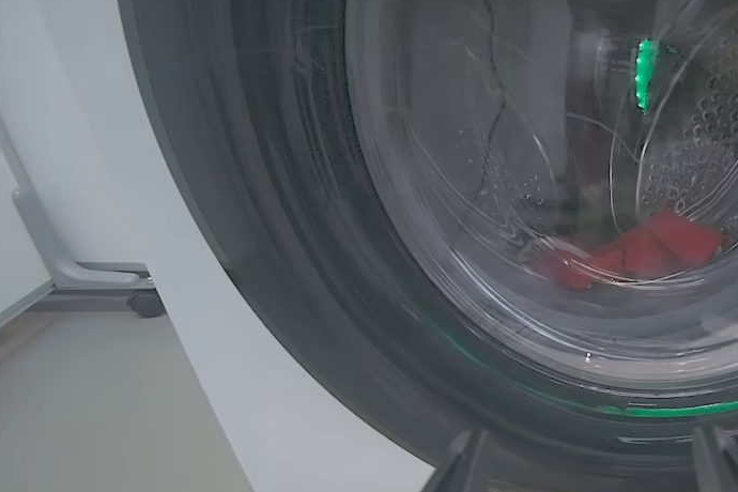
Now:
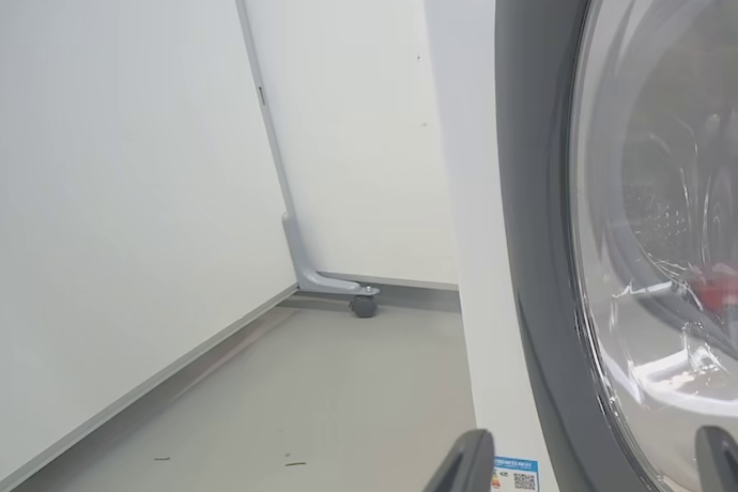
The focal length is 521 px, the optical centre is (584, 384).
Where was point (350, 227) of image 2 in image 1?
[111, 201]
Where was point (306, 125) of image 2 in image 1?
[22, 67]
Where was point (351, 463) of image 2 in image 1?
out of view
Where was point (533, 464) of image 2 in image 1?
out of view
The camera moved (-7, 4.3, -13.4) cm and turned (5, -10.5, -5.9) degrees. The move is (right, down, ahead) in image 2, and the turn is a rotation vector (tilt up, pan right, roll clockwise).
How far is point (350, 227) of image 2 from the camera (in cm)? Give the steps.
Same point in image 1: (111, 201)
Lens distortion: too large to triangulate
Depth by eye ~ 102.6 cm
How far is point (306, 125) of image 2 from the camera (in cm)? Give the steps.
Same point in image 1: (22, 67)
Lens distortion: too large to triangulate
Depth by eye ~ 93.6 cm
